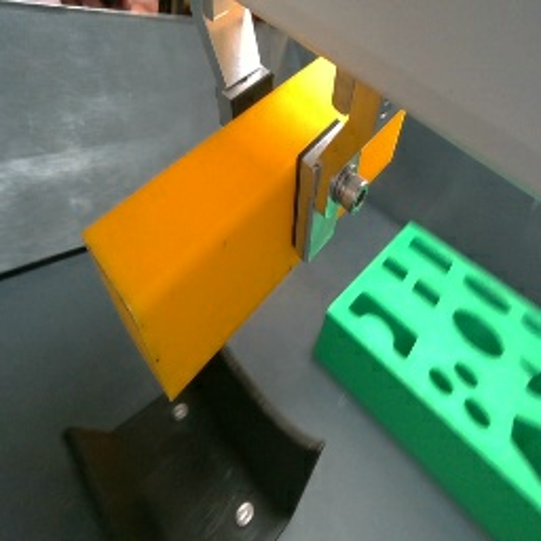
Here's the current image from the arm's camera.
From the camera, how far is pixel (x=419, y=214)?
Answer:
53.5 cm.
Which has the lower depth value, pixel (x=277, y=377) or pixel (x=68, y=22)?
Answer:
Pixel (x=277, y=377).
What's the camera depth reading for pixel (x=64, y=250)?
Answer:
34.0 cm.
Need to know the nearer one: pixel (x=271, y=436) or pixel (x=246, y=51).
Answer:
Pixel (x=246, y=51).
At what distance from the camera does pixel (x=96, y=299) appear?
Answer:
32.3 cm.
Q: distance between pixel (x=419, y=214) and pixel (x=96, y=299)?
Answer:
47.8 cm.
